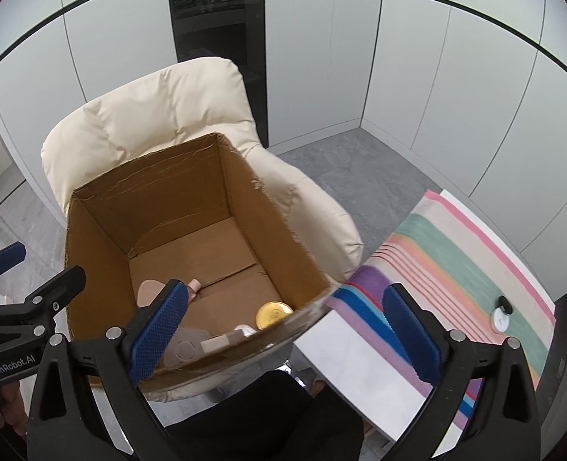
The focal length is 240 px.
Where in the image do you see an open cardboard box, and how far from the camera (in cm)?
(102,242), 33.4 cm

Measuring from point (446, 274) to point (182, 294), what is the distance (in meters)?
0.48

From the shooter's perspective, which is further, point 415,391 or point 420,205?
point 420,205

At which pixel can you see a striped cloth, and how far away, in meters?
(456, 254), 0.420 meters

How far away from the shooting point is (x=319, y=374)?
319 millimetres

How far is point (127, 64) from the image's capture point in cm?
53.8

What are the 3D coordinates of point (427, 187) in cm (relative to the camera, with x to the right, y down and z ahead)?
(84.3, -24.0, 118.8)

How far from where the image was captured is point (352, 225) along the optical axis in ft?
1.28

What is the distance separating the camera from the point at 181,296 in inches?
4.05

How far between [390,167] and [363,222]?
0.48 meters

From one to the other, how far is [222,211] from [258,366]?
0.54 meters

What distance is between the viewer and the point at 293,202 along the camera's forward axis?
0.44 m

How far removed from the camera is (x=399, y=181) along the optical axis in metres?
1.21

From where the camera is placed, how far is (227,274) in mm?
439

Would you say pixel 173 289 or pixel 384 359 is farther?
pixel 384 359

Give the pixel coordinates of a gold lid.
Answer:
[274,314]

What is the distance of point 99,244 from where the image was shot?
320 mm

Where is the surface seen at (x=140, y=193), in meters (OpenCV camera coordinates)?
(-0.251, -0.061, 0.358)

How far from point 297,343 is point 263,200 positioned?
223 mm

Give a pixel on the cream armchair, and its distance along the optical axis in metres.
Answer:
(148, 104), 0.407 metres

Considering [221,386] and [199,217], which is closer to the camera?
[199,217]
